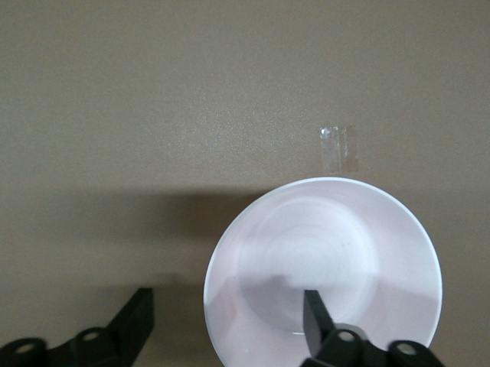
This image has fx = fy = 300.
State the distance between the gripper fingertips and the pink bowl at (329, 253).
2.6 in from the fingertips.
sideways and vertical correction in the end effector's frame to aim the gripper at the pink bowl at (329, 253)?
It's 2.4 in right and 0.8 in up.
